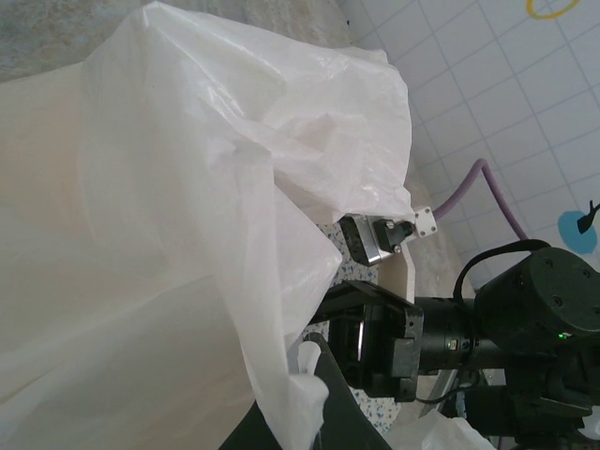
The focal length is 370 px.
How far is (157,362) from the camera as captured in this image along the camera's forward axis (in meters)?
0.249

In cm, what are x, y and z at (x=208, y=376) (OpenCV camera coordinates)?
(-6.5, 10.8, 26.5)

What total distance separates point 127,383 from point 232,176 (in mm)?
200

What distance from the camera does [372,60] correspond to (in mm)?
151

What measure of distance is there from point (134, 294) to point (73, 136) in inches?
4.69

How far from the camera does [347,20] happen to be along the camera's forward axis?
2.492ft

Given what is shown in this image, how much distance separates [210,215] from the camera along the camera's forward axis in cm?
9.9

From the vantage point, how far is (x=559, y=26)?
57.1cm

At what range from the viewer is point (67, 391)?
0.211 meters

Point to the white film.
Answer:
(169, 234)

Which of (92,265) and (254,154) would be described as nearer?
(254,154)

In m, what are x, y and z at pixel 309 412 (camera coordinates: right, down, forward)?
(0.002, 0.031, 0.060)

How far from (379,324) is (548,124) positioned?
56.5cm

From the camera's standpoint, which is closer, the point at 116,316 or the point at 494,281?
the point at 116,316

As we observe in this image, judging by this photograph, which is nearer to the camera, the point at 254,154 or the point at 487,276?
the point at 254,154

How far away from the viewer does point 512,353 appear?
0.266 m

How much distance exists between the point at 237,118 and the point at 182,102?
0.054 feet

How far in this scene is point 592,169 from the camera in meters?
0.595
